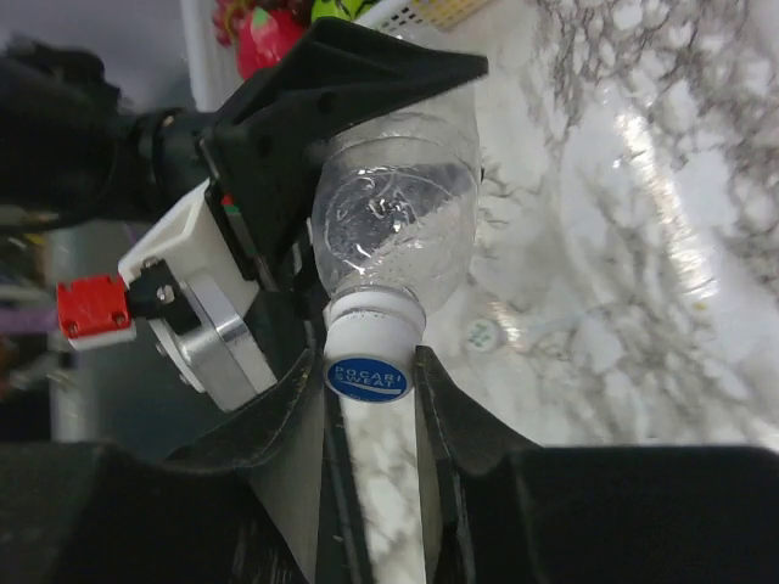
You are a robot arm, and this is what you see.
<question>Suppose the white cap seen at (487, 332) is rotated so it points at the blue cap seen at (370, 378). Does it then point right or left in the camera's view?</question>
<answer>left</answer>
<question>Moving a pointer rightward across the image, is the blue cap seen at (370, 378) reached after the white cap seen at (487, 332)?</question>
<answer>no</answer>
